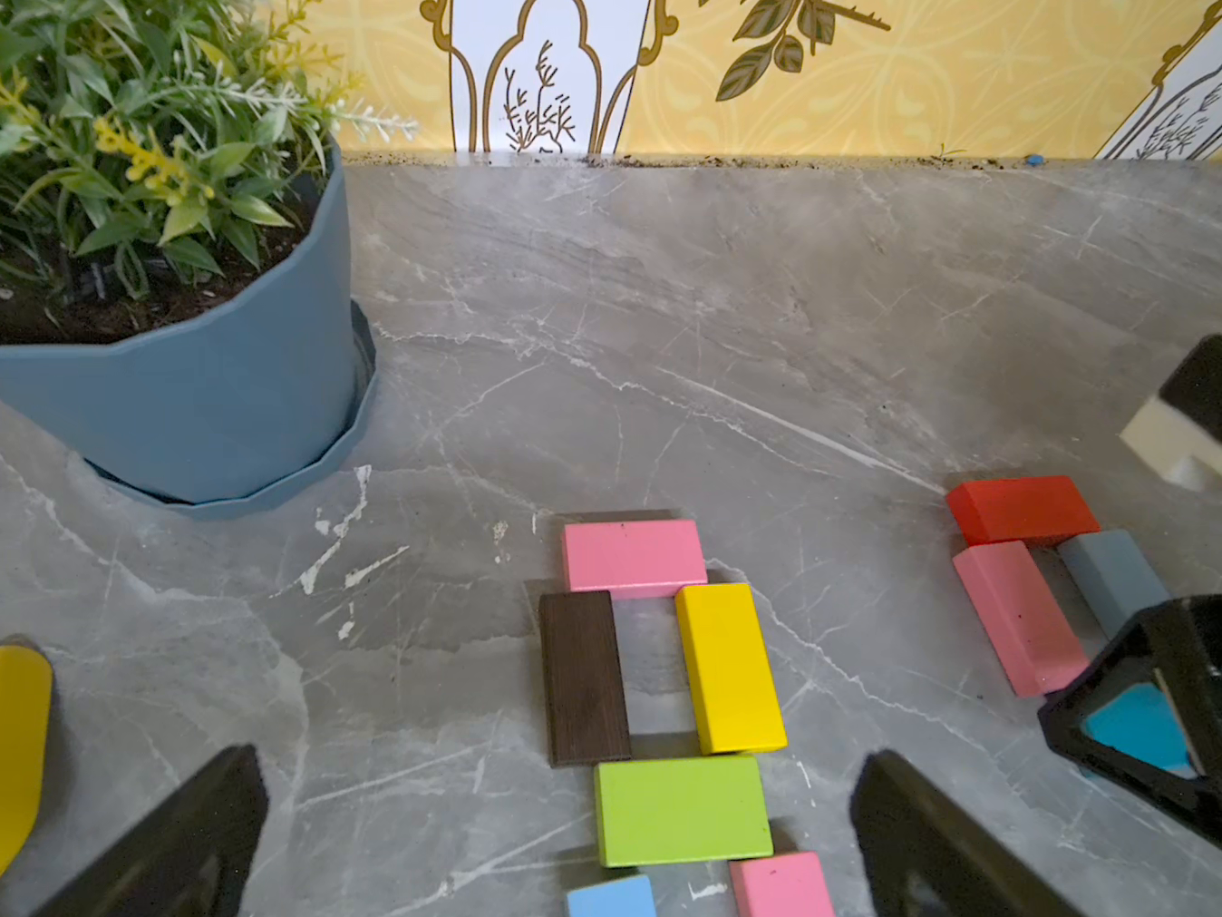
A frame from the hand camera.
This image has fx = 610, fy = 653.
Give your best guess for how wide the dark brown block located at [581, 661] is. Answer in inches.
~1 in

